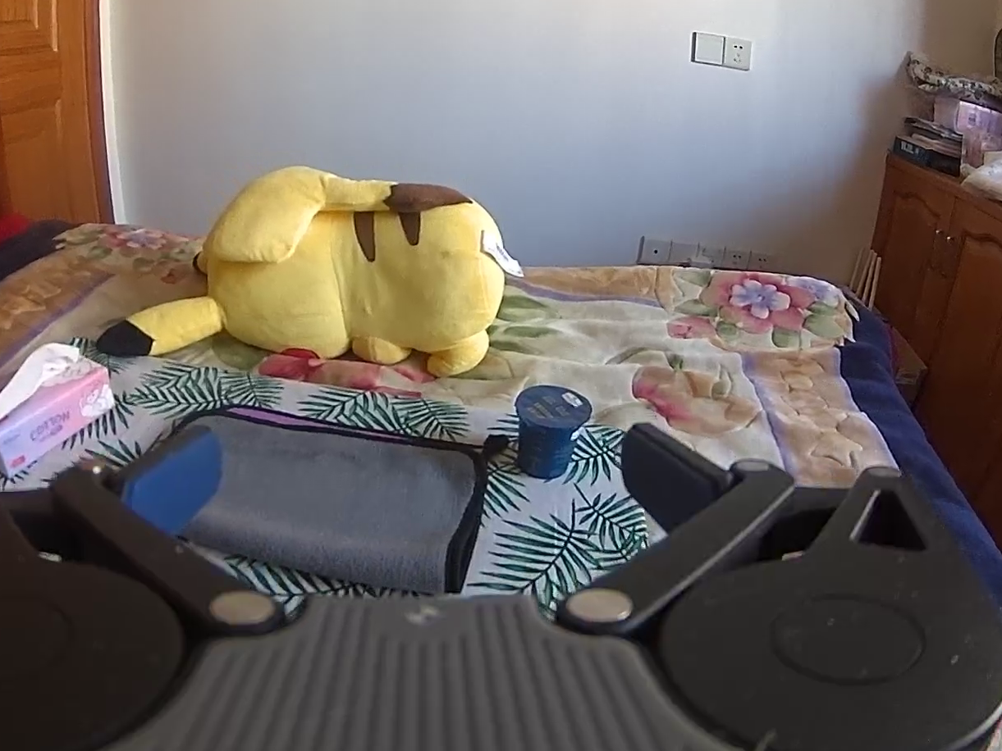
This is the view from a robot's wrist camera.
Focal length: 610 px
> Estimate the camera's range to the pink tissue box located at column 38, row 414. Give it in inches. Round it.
Approximately 19 inches.
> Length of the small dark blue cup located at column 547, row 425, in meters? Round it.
Approximately 0.09 meters.
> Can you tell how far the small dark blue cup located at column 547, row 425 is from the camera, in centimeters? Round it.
Approximately 50 centimeters.
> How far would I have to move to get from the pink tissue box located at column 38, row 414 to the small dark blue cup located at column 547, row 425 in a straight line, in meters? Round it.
Approximately 0.47 meters.
